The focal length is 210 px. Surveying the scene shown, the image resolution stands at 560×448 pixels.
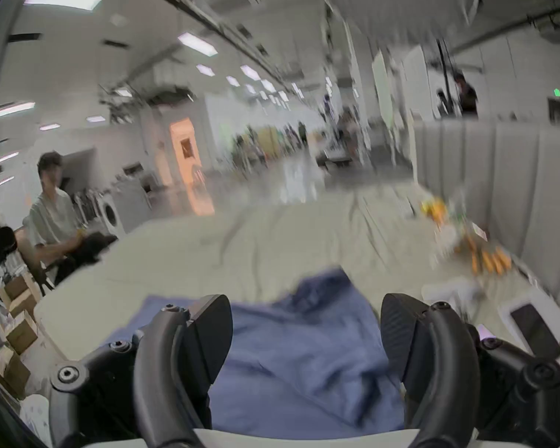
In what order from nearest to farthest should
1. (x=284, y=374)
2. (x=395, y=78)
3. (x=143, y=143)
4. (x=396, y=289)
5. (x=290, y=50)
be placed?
(x=284, y=374), (x=396, y=289), (x=395, y=78), (x=290, y=50), (x=143, y=143)

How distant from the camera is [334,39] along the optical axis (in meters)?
5.083

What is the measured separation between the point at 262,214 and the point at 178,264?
1.670 feet

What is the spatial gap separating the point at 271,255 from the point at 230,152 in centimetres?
706.6

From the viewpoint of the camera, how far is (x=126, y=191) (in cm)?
247.8

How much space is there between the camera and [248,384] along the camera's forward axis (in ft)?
1.030

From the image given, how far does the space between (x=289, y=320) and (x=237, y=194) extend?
12.811 feet

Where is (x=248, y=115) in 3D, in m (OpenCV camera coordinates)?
(-1.196, -3.788, 6.708)

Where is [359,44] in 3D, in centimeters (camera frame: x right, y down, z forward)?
(210.0, -504.4, 411.1)

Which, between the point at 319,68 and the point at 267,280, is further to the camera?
the point at 319,68

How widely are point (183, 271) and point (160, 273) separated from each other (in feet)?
0.376

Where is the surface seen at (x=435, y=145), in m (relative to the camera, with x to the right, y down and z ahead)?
(0.674, -0.338, 0.702)

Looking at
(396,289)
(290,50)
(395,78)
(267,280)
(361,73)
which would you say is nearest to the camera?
(396,289)

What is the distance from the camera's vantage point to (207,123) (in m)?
6.773

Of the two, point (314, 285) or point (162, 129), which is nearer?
point (314, 285)

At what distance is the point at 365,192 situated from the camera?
107.1 centimetres

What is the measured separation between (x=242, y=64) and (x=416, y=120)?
7585mm

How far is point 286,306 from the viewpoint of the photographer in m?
0.485

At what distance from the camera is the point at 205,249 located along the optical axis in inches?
34.59

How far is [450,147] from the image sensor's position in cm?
58.5

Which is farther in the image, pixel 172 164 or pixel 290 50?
pixel 172 164

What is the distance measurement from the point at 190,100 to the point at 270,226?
7881 millimetres

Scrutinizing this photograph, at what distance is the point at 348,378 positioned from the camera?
0.857ft
